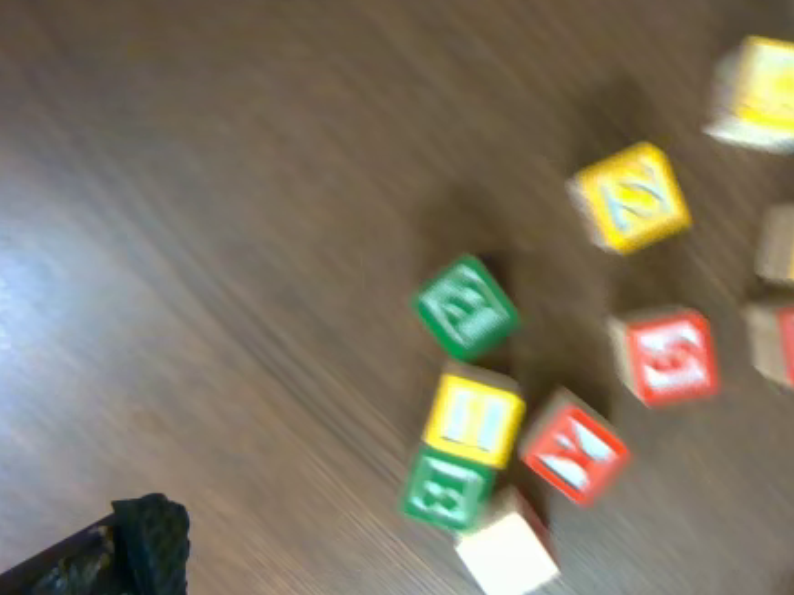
Q: How far must the arm move sideways so the gripper is aligned with the yellow-faced cube near <625, 190> (mm)? A rough figure will do. Format: JSON Count right as positive.
A: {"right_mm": 55}
